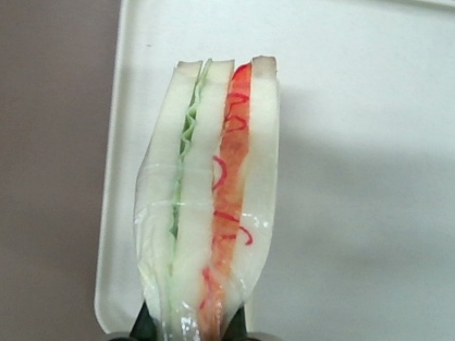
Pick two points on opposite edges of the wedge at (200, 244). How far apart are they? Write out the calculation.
True size ≈ 4.4 cm
Opposite edges: (135, 240), (268, 249)
Size in pixels = √((268 - 135)² + (249 - 240)²) = 133 px
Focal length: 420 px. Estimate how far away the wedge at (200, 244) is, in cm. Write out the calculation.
Depth = focal length · true size / size in pixels = 420 · 4.4 / 133 = 13.9 cm
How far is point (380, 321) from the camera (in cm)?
29.7
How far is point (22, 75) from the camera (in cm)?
27.7
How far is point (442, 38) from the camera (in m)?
0.246
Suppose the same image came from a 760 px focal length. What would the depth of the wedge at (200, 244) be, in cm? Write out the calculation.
Depth = focal length · true size / size in pixels = 760 · 4.4 / 133 = 25.1 cm
